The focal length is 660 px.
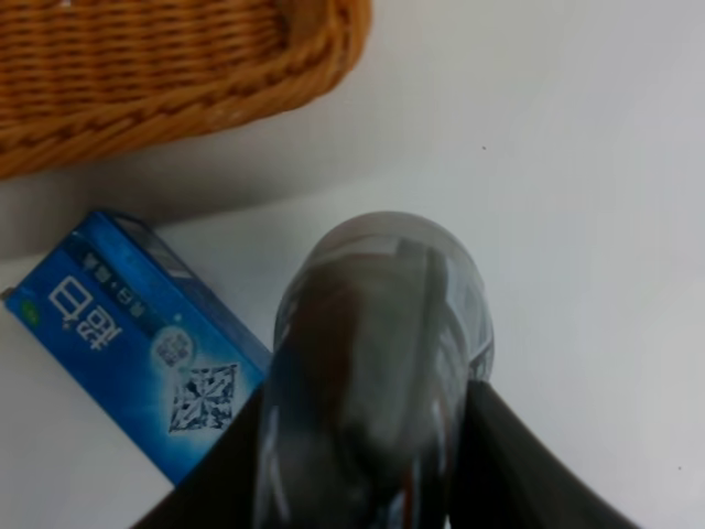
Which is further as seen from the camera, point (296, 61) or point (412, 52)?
point (412, 52)

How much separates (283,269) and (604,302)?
140 mm

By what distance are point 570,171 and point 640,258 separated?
0.155 ft

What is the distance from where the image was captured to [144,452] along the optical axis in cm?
26.2

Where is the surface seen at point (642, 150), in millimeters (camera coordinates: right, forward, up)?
(125, 286, 50)

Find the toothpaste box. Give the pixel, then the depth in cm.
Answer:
(133, 342), 26.4 cm

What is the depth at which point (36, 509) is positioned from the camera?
12.10 inches

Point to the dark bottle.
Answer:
[381, 354]

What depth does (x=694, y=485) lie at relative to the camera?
0.278 metres

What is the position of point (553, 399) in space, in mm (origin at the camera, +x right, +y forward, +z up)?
(87, 286, -56)

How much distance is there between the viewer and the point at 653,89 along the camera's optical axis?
28.6 cm

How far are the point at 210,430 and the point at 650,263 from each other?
194 mm

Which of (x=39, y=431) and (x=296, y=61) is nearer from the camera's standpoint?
(x=296, y=61)

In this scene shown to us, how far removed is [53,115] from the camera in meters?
0.299

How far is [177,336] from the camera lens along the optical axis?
10.34 inches

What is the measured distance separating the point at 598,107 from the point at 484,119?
48 millimetres

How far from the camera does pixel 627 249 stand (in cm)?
28.5

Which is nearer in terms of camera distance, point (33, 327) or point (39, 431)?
point (33, 327)

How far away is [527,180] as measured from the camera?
0.291 m
